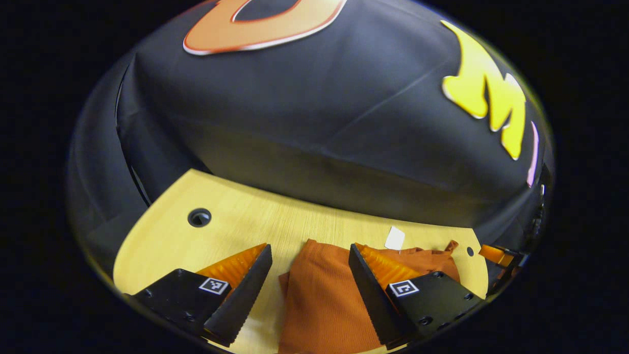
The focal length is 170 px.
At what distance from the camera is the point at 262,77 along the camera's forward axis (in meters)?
0.152

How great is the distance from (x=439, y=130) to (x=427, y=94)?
0.198 feet

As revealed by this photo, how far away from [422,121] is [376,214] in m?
0.256

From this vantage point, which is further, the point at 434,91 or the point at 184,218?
the point at 184,218

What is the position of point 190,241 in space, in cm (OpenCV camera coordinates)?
(-22.7, 13.1, 21.1)

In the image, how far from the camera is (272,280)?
0.672ft

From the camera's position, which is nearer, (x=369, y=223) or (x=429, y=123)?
(x=429, y=123)

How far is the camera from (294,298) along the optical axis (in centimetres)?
17.8

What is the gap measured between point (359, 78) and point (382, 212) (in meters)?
0.302

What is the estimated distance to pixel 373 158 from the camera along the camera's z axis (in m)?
0.213

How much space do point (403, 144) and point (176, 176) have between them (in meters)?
0.496

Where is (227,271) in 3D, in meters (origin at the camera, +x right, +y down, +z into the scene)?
(-0.059, 0.071, 0.081)

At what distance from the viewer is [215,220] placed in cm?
26.4

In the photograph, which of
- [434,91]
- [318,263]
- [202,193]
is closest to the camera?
[434,91]

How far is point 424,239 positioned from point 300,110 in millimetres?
450

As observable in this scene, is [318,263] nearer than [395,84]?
No

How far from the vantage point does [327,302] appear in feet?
0.558

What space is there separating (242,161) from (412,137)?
0.274 metres

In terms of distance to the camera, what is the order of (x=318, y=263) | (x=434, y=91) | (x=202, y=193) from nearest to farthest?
(x=434, y=91) < (x=318, y=263) < (x=202, y=193)

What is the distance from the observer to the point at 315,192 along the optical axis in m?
0.304

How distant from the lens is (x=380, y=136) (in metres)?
0.188

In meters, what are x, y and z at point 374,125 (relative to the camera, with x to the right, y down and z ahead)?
(0.073, -0.071, 0.180)

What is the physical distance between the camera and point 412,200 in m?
0.281
